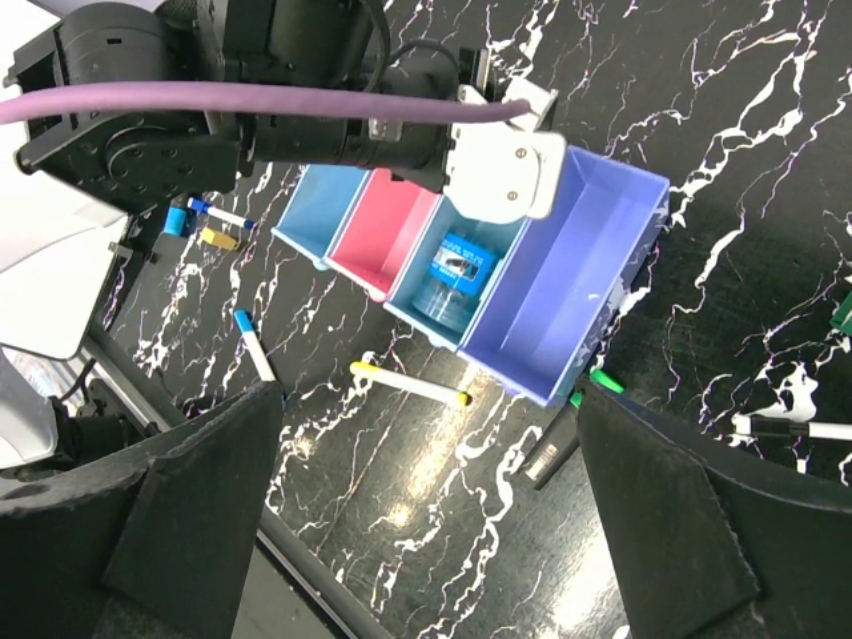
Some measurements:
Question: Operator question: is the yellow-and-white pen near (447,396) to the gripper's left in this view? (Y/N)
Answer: N

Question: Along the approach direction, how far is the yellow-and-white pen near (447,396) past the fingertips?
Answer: 7 in

